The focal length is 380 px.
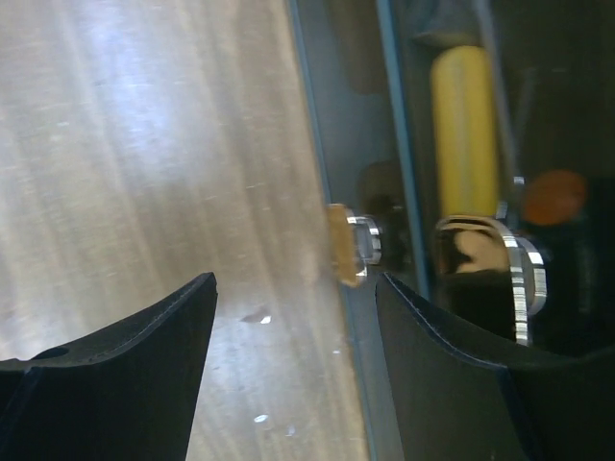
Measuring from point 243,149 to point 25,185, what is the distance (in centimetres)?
9.9

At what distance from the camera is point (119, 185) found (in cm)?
17.8

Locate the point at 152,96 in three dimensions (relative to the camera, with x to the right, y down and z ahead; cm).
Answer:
(-7.6, -6.5, 18.0)

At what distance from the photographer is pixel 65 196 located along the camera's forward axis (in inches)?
6.71

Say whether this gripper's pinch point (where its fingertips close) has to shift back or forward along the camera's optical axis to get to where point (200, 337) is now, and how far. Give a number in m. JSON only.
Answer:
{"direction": "back", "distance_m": 0.022}

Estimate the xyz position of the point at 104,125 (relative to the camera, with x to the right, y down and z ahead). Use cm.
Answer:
(-9.6, -5.0, 17.4)

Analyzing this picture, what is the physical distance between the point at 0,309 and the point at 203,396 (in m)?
0.103

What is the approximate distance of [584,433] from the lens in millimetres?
42

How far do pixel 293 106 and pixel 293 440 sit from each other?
19.4 cm

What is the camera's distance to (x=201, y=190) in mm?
192

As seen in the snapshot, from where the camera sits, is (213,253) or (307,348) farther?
(307,348)

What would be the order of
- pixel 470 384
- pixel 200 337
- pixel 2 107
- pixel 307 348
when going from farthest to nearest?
pixel 307 348
pixel 2 107
pixel 200 337
pixel 470 384

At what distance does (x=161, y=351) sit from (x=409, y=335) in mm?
64

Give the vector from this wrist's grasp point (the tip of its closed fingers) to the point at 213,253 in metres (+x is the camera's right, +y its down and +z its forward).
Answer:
(-0.044, -0.009, 0.048)

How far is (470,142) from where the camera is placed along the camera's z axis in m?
0.127

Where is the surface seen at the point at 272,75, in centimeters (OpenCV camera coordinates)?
(-2.0, -8.4, 20.0)

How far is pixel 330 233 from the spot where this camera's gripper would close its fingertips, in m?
0.076

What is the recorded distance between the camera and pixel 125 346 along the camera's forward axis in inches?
3.15

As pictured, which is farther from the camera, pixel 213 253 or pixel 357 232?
pixel 213 253

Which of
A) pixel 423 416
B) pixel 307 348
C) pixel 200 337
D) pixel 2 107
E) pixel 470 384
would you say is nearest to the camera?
pixel 470 384

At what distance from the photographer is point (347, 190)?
0.202m

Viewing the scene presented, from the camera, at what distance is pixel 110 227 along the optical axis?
7.01 inches

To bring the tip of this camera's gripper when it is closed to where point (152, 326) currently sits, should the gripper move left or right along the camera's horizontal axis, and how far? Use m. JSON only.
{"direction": "left", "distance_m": 0.033}

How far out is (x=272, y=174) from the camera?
20.5cm

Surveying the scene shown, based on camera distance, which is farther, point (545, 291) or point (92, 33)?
point (92, 33)

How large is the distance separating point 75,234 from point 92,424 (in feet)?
0.435

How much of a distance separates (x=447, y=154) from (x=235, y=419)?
177 mm
